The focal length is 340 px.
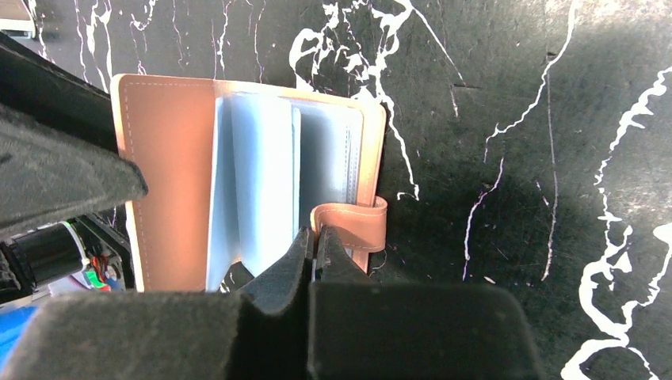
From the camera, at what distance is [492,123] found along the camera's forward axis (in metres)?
0.120

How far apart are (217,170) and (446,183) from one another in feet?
0.319

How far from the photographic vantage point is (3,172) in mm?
99

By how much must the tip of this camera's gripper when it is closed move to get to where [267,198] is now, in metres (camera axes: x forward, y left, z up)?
(0.011, 0.024, 0.015)

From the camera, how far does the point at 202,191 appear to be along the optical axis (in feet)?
0.517

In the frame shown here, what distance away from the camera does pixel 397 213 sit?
154 millimetres

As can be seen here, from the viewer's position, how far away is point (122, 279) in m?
0.373

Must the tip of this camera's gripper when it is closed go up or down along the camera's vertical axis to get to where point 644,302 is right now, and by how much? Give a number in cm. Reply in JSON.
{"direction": "down", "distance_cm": 1.7}

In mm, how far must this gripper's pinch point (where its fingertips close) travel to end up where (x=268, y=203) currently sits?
30

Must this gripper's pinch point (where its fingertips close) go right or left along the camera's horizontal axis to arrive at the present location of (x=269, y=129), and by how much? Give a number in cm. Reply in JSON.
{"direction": "left", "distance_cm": 2.0}

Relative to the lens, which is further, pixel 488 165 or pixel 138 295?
pixel 488 165

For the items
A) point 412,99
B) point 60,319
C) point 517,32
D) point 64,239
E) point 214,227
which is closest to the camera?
point 60,319

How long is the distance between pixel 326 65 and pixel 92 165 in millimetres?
98

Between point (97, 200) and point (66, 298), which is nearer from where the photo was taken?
point (66, 298)

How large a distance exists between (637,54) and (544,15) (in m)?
0.027

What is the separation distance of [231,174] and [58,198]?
6.8 centimetres

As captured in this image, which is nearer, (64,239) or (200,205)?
(200,205)

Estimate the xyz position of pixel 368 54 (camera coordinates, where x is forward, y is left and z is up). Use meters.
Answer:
(0.139, -0.013, 0.056)

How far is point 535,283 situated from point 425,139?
0.223 ft

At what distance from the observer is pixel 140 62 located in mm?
236

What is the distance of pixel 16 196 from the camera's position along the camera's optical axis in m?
0.103

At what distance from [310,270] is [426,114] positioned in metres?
0.076

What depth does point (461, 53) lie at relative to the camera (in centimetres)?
11.9

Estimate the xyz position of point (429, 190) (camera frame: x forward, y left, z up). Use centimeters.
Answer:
(14.1, -3.8, 0.1)

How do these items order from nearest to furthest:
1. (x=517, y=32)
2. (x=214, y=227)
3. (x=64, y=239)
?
1. (x=517, y=32)
2. (x=214, y=227)
3. (x=64, y=239)

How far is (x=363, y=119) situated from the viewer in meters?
0.147

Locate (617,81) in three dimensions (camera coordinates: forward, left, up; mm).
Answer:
(98, -81, 32)
